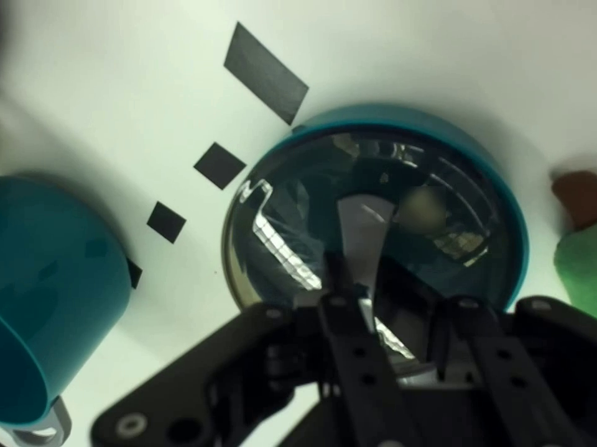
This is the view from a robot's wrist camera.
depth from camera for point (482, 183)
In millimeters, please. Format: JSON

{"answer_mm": 154}

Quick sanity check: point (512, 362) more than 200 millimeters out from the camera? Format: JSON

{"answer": false}

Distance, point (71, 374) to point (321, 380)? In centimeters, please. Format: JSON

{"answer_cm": 15.9}

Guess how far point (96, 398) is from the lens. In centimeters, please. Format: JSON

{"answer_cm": 36.6}

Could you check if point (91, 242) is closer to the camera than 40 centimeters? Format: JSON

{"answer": true}

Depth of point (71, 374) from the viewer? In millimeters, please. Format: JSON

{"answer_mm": 223}

